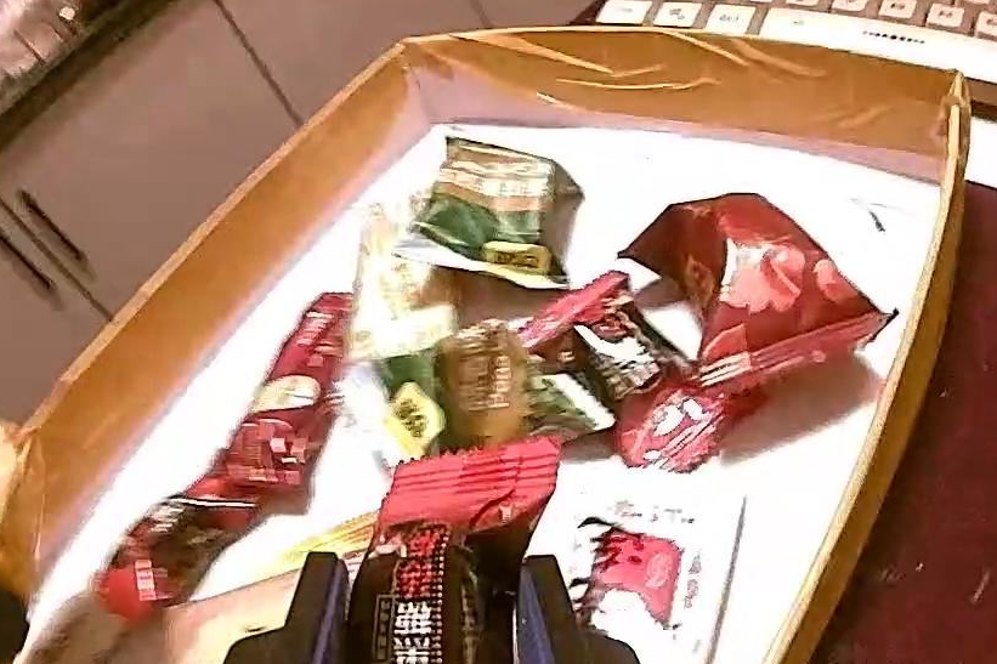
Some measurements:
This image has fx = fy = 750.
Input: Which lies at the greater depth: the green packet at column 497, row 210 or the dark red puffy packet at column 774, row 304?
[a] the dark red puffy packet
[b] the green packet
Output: [b]
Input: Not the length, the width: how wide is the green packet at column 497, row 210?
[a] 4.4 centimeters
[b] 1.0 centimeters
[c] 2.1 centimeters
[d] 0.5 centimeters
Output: [a]
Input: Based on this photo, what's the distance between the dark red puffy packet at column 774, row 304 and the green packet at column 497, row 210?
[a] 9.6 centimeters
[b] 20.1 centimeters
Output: [a]
